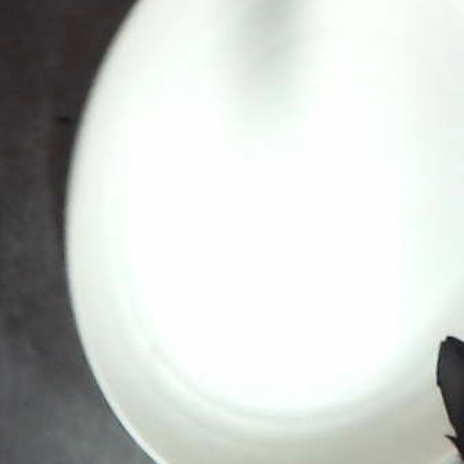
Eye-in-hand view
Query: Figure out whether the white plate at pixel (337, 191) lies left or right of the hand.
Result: right
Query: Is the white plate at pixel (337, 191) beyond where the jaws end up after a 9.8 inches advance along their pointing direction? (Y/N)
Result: N
